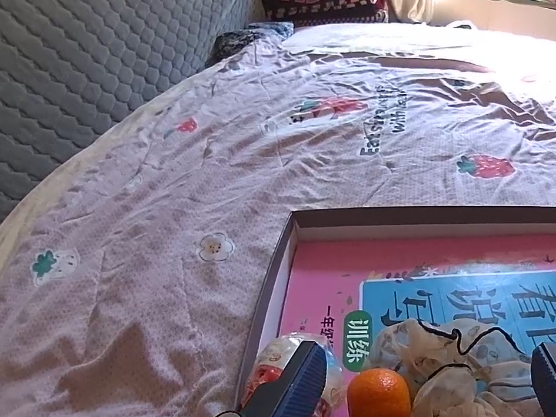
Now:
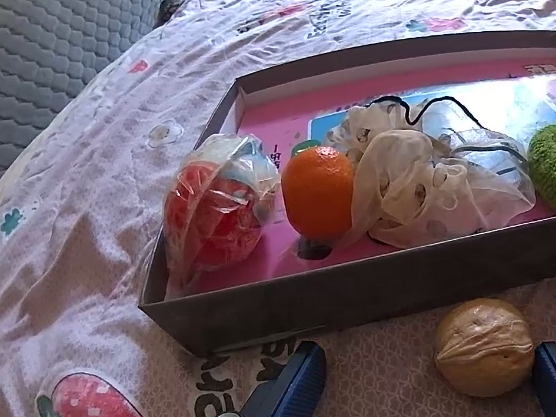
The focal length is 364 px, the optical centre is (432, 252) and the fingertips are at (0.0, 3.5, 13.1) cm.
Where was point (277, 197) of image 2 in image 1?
[342, 402]
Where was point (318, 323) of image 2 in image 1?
out of view
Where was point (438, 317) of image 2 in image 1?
out of view
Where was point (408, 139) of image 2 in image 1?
[459, 392]
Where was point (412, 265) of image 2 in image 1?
out of view
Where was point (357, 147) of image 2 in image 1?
[413, 369]
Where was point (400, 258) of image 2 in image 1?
out of view
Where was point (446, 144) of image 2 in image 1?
[487, 373]
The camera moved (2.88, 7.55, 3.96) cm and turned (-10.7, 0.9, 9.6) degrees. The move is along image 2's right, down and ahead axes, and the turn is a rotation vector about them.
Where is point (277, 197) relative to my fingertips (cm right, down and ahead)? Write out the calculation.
Match in image 1: (342, 402)
Lens distortion: too large to triangulate
Depth ≈ 16.1 cm
Right of the camera ≈ -7.4 cm
Down from the camera ≈ -2.6 cm
From the fingertips = (right, down, depth) − fingertips = (-7.4, -2.6, 16.1) − (0.0, 3.5, 13.1) = (-7.4, -6.1, 3.0) cm
Between the fingers? no
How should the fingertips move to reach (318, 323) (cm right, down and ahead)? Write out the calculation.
Match in image 1: out of view, so can't triangulate
Depth ≈ 13.0 cm
Right of the camera ≈ -4.3 cm
Down from the camera ≈ 2.6 cm
From the fingertips = (right, down, depth) − fingertips = (-4.3, 2.6, 13.0) − (0.0, 3.5, 13.1) = (-4.3, -0.9, -0.1) cm
Between the fingers? maybe
